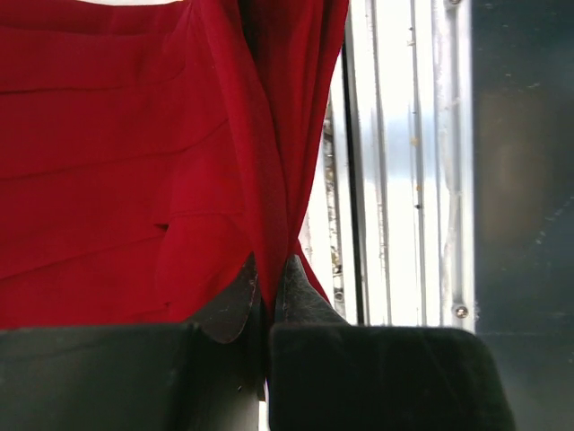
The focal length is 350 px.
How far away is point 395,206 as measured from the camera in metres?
0.28

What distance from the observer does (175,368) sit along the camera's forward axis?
34 millimetres

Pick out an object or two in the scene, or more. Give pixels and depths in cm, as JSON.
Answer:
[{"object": "deep red skirt", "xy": [117, 135], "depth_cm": 25.2}]

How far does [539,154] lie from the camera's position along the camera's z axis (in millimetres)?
271

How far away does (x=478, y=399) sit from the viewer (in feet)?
0.10

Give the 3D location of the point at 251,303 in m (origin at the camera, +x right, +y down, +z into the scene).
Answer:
(-0.010, 0.021, 0.090)

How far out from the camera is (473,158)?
0.27 metres

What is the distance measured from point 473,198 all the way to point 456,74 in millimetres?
96

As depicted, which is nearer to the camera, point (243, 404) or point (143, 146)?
point (243, 404)

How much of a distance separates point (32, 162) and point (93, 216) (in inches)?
2.18

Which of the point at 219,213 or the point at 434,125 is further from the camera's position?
the point at 434,125

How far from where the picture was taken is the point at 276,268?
12.1 cm

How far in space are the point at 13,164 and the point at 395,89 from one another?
0.28 meters

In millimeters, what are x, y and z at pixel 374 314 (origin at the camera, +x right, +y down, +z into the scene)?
(70, 77, 288)

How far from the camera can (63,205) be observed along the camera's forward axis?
25.2 cm

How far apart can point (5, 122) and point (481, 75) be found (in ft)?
1.13

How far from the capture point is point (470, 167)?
0.892ft

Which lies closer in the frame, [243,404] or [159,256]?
[243,404]
